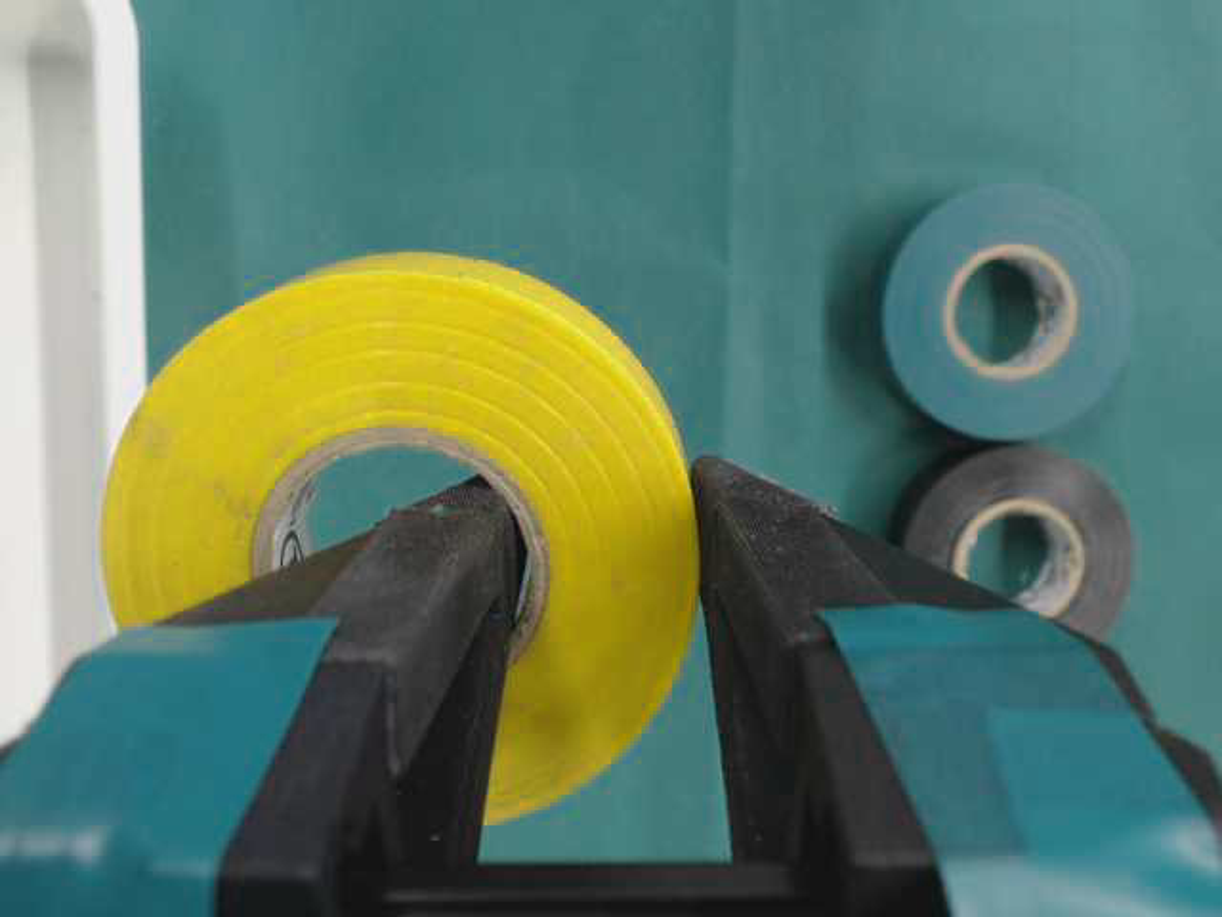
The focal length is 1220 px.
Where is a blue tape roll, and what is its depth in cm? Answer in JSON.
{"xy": [1033, 228], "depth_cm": 33.6}
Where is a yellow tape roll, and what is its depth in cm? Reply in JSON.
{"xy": [461, 358], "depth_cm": 11.8}
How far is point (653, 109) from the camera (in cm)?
34.8
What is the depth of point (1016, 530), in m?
0.348
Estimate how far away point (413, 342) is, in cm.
11.7
